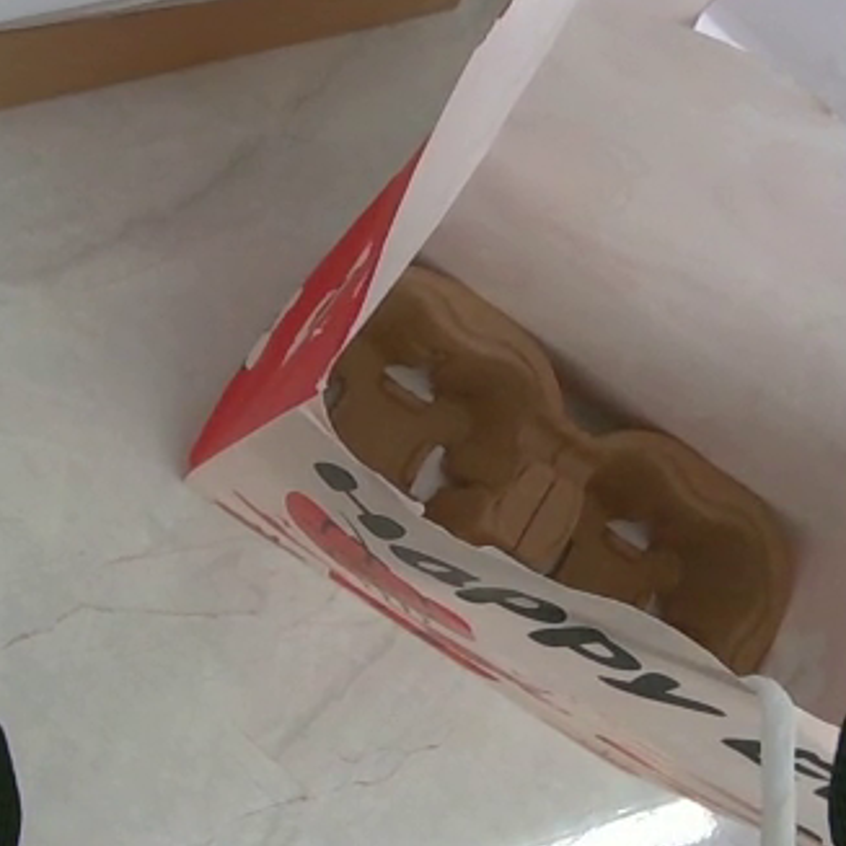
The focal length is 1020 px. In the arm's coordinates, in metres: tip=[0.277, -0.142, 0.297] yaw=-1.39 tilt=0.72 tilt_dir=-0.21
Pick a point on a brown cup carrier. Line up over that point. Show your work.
Brown cup carrier: at (560, 472)
Going straight down, the gripper lands at: (164, 639)
Offset right in the image ≈ 0.131 m
Offset up in the image ≈ 0.057 m
Image right, in the arm's axes = (cos(yaw), sin(yaw)) = (cos(-1.39), sin(-1.39)) = (0.180, -0.984)
Image up, in the arm's axes = (-sin(yaw), cos(yaw)) = (0.984, 0.180)
Move = offset right · image right + offset up · image up = 0.131 · (0.180, -0.984) + 0.057 · (0.984, 0.180) = (0.080, -0.119) m
Target = tip + move = (0.277, -0.142) + (0.080, -0.119) = (0.357, -0.261) m
Distance to move = √(0.080² + (-0.119)²) = 0.143 m
Already lined up (within 0.02 m)? 0.143 ≥ 0.02, so no
